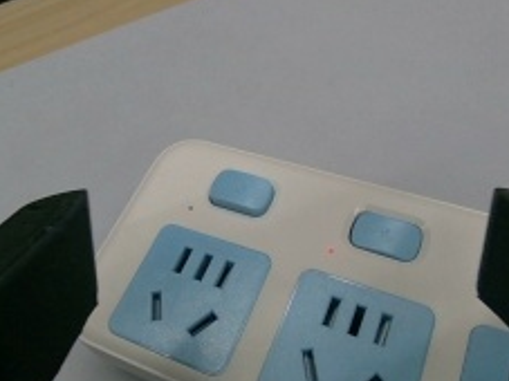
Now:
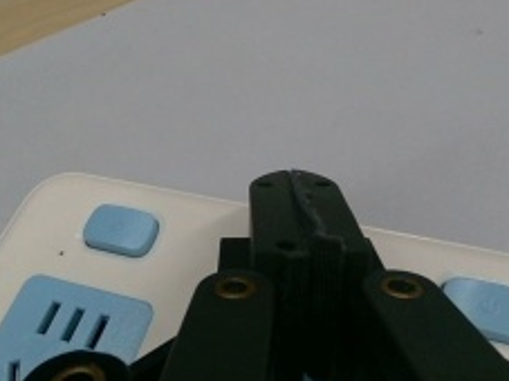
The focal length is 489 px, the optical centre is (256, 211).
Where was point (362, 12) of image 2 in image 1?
[453, 6]
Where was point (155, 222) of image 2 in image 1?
[272, 188]
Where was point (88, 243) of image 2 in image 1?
[213, 201]
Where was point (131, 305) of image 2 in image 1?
[252, 256]
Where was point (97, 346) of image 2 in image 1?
[223, 285]
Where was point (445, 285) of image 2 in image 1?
out of view
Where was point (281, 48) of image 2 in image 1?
[373, 37]
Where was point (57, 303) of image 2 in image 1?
[189, 249]
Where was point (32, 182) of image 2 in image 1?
[145, 146]
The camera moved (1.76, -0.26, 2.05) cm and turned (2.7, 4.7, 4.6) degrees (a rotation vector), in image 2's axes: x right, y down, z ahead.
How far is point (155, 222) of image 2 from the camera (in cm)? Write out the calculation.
Match in image 1: (272, 188)
Lens distortion: small
Without the rotation = (272, 188) rotated by (-2.7, -4.7, -4.6) degrees = (231, 211)
Parallax in x = 231 − 155 = 76 px
Pixels from centre = 231 − 256 = -25 px
Depth = (focal length × move right − pixels from centre × move ahead) / parallax = (489 × 1.76 − (-25) × 2.05) / 76 = (860.64 − (-51.25)) / 76 = 911.89 / 76 = 12.0 cm
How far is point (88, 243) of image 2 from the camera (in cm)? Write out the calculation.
Match in image 1: (213, 201)
Lens distortion: small
Without the rotation = (213, 201) rotated by (-2.7, -4.7, -4.6) degrees = (172, 229)
Parallax in x = 172 − 88 = 84 px
Pixels from centre = 172 − 256 = -84 px
Depth = (focal length × move right − pixels from centre × move ahead) / parallax = (489 × 1.76 − (-84) × 2.05) / 84 = (860.64 − (-172.2)) / 84 = 1032.84 / 84 = 12.3 cm
